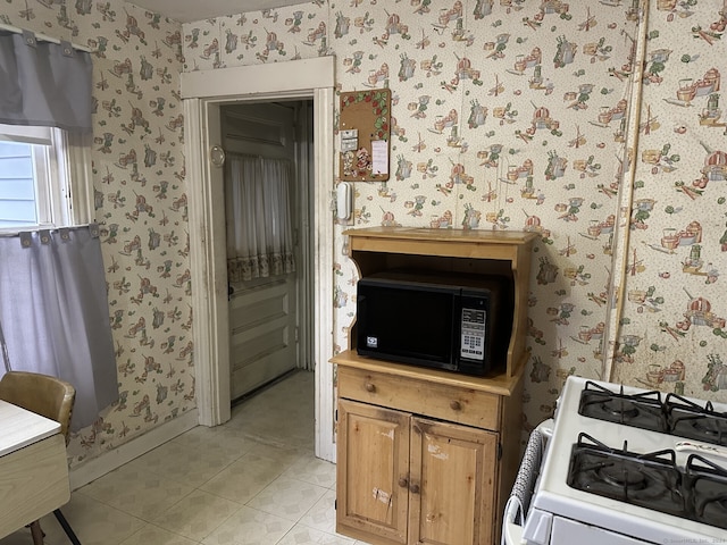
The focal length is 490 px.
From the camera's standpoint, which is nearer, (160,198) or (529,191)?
(529,191)

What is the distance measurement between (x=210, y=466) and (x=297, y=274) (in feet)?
5.71

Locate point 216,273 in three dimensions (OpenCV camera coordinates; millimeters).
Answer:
(-898, 3, 2998)

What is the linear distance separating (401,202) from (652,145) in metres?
1.06

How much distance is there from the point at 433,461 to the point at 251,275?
6.57 ft

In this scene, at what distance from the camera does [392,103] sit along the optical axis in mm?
2326

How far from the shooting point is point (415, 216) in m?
2.34

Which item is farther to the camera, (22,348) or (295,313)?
(295,313)

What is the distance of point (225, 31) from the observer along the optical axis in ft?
8.79

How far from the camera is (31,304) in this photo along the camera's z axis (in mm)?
2109

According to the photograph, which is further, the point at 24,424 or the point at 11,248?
the point at 11,248

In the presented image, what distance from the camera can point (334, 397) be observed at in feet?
8.86

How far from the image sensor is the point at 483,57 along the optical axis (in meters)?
2.11

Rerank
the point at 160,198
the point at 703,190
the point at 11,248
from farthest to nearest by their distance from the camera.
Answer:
the point at 160,198 > the point at 11,248 > the point at 703,190

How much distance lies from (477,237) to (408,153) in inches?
27.4

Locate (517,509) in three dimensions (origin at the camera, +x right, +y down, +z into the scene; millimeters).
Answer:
(374, 575, 1192)

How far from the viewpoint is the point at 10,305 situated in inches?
81.3

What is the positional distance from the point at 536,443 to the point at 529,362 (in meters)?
0.75

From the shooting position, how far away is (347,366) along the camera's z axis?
6.60ft

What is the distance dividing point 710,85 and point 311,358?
3.26 meters

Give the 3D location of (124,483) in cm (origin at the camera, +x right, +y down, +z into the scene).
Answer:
(-122, 108, 251)

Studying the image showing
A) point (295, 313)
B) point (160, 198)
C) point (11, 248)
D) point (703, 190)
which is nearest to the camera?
point (703, 190)

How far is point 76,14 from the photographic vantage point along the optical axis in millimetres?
2271
